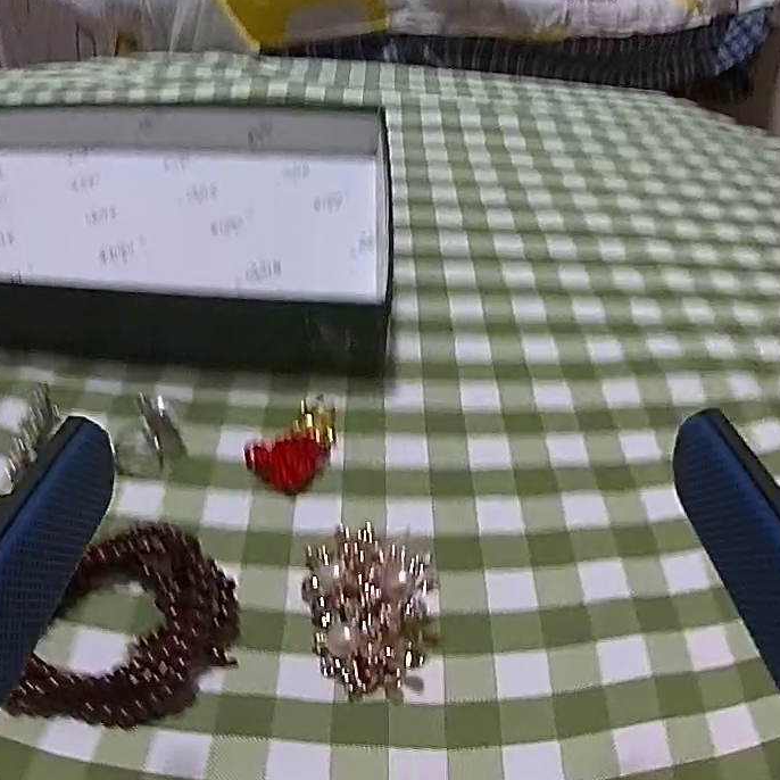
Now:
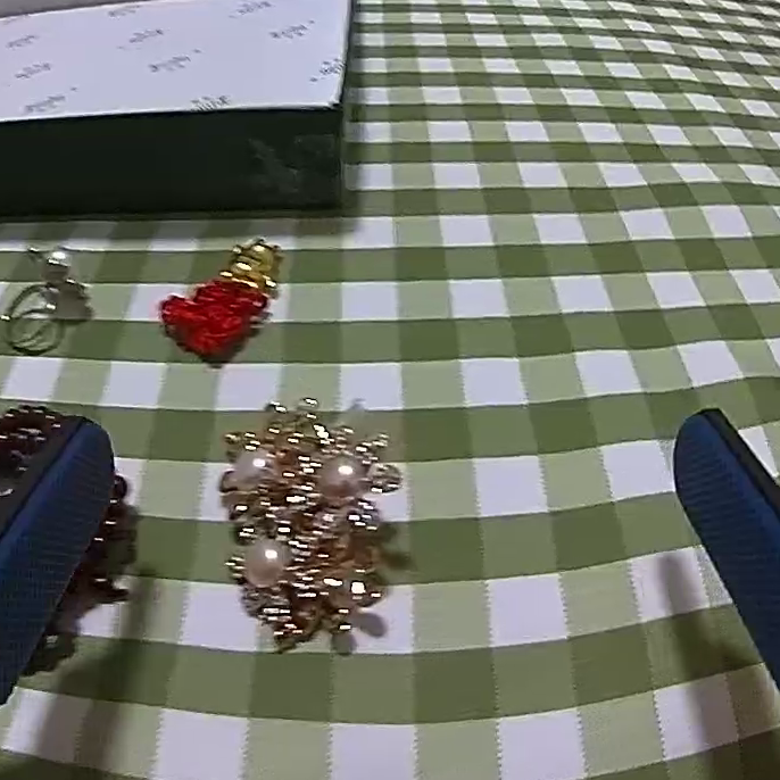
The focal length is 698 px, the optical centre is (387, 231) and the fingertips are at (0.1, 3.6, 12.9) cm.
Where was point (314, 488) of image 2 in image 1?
[377, 588]
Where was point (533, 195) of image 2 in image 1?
[532, 366]
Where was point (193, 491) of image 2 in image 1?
[281, 589]
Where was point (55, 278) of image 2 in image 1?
[156, 421]
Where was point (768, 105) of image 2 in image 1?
[734, 278]
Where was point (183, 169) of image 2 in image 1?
[252, 336]
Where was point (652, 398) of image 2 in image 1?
[617, 530]
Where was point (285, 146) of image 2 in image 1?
[336, 323]
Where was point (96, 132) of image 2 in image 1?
[181, 305]
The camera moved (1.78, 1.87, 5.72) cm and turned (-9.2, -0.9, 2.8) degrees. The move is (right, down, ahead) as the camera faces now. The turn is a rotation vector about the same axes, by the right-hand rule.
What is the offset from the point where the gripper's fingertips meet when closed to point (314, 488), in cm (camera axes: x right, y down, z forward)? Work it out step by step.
Match in image 1: (377, 588)
Lens distortion: large, but it mostly cancels out here
Without the rotation = (377, 588) rotated by (9.2, 0.9, -2.8) degrees = (402, 456)
Parallax in x = 402 - 314 = 88 px
Pixels from centre = 402 - 387 = 15 px
Depth = (focal length * move right - pixels from centre * move ahead) / parallax = (698 * 1.78 - 15 * 5.72) / 88 = (1242.44 - 85.8) / 88 = 1156.64 / 88 = 13.1 cm
Right of the camera: about -1.4 cm
Down from the camera: about 5.1 cm
From the fingertips = (right, down, depth) - fingertips = (-1.4, 5.1, 13.1) - (0.1, 3.6, 12.9) = (-1.5, 1.5, 0.2) cm
Between the fingers? maybe
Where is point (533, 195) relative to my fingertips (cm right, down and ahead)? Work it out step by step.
Match in image 1: (532, 366)
Lens distortion: too large to triangulate
Depth by eye: about 21.9 cm
Right of the camera = (x - centre x) * depth / focal length = (533 - 387) * 21.9 / 698 = 4.6 cm
Down from the camera = (y - centre y) * depth / focal length = (195 - 231) * 21.9 / 698 = -1.1 cm
From the fingertips = (right, down, depth) - fingertips = (4.6, -1.1, 21.9) - (0.1, 3.6, 12.9) = (4.5, -4.7, 9.0) cm
Between the fingers? no
